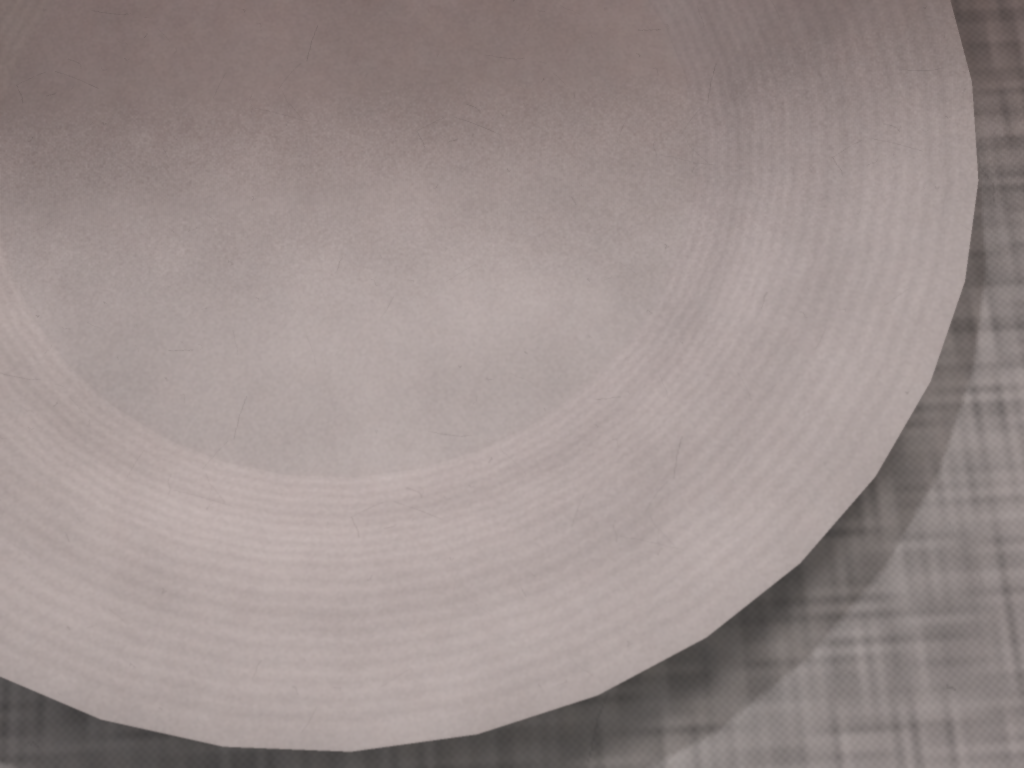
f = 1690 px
Depth to the point at [574, 276], please. I need it in cm. -> It's roughly 29.5 centimeters from the lens.
So how far away from us is the point at [515, 487] in this picture (cm)? -> Estimated at 27.8 centimeters.
Where along the depth axis is the point at [50, 168], counting from the camera (cm)? -> Depth: 30.2 centimeters.
The point at [52, 649] — depth (cm)? -> About 26.0 centimeters.
What is the depth value of the point at [116, 523] (cm)? -> I'd estimate 27.3 centimeters.
In this picture, how far from the camera is the point at [284, 563] (cm)? -> I'd say 27.1 centimeters.
Distance of the point at [117, 595] from camera < 10 centimeters? Yes or no? -> no
